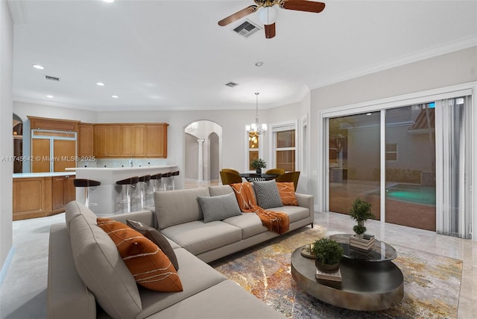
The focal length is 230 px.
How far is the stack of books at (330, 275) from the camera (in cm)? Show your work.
Edge pixels: (315, 276), (341, 275)
Physical size ≈ 20.5 cm
Apparent size = √((341 − 315)² + (276 − 275)²) = 26 px
Depth = focal length × physical size / apparent size = 230 × 20.5 / 26 = 181.3 cm
